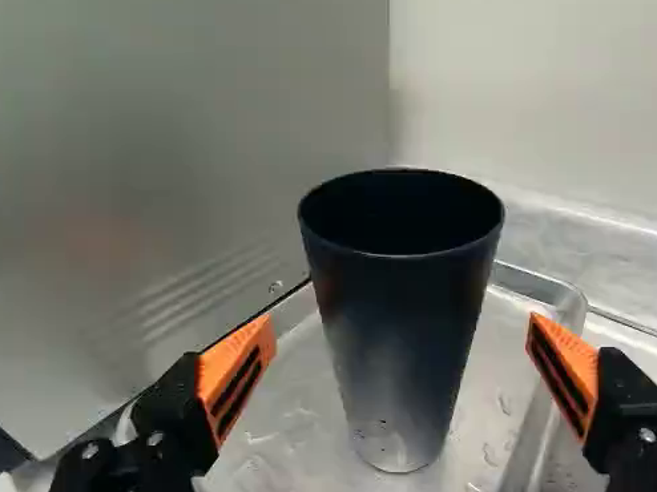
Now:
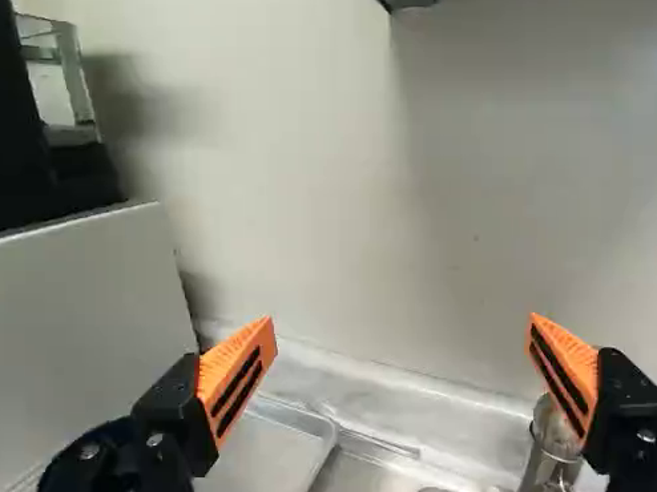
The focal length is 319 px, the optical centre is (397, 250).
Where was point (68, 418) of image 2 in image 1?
[278, 195]
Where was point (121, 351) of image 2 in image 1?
[332, 131]
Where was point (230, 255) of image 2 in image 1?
[444, 47]
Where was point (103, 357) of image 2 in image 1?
[316, 127]
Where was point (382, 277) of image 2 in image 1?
out of view
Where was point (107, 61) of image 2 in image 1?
out of view
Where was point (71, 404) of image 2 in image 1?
[282, 178]
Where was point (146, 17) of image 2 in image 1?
out of view
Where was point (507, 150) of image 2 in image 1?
out of view
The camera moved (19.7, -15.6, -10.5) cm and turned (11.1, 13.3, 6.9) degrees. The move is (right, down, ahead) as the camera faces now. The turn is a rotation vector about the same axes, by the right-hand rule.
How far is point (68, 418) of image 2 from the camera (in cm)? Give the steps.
In image 1: (278, 195)
Lens distortion: too large to triangulate
Estimated depth ≈ 31.9 cm
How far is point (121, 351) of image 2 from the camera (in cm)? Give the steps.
In image 1: (332, 131)
Lens distortion: small
Without the rotation = (332, 131) rotated by (-11.1, -13.3, -6.9) degrees = (244, 204)
Parallax in y = 204 - 351 = -147 px
Pixels from centre = 204 - 250 = -46 px
Depth = (focal length · move down - pixels from centre · move ahead) / parallax = (319 · (-15.6) - (-46) · (-10.5)) / (-147) = (-4976.4 - 483) / (-147) = -5459.4 / (-147) = 37.1 cm
